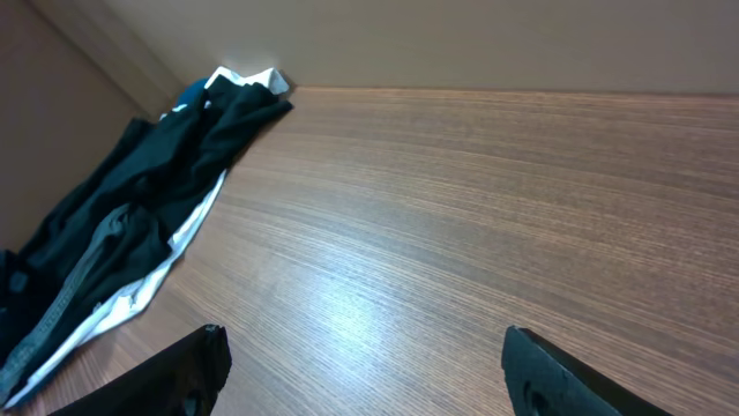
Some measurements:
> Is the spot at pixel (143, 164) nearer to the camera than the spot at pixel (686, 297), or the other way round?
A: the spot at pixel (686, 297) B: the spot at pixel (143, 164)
A
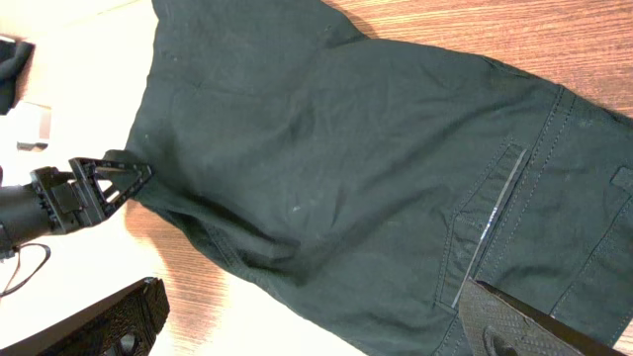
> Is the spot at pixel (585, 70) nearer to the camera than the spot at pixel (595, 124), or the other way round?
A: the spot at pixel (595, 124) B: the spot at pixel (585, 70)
A
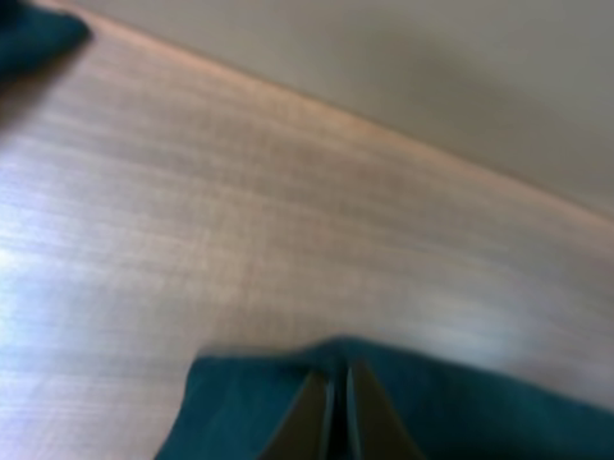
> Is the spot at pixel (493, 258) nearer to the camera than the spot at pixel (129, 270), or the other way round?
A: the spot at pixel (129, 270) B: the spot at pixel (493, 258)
A
